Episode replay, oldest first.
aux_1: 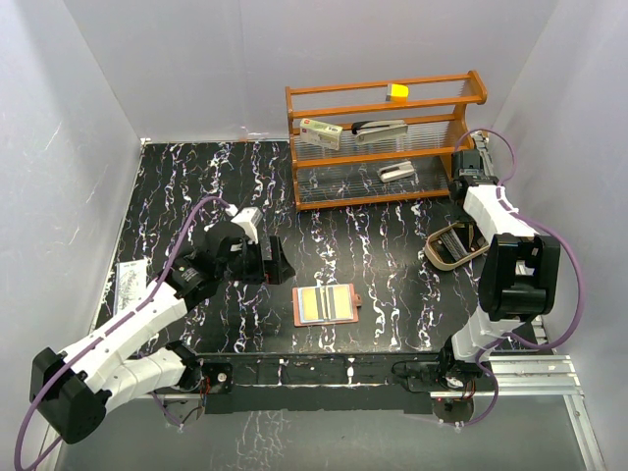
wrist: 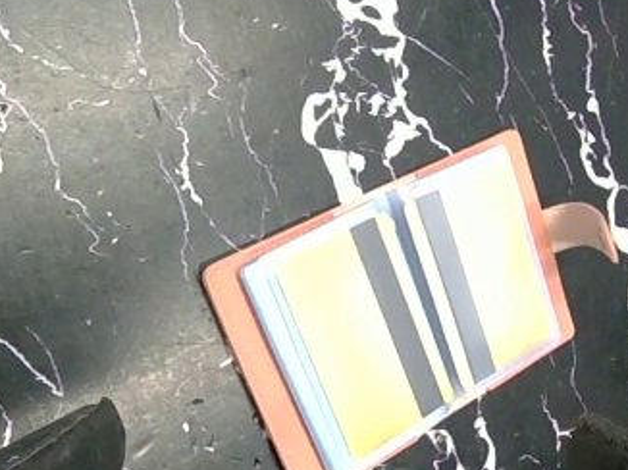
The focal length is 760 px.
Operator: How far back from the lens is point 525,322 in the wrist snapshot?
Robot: 0.336m.
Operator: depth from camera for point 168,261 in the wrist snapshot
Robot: 0.274m.
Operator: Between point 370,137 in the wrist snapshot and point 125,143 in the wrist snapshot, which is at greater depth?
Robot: Point 370,137 in the wrist snapshot.
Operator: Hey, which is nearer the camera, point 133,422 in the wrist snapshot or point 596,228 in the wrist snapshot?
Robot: Point 133,422 in the wrist snapshot.
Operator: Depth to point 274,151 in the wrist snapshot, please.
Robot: 0.293m.
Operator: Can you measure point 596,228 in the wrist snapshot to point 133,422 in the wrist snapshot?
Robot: 0.209m.
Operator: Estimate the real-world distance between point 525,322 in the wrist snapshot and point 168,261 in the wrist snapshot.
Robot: 0.162m.
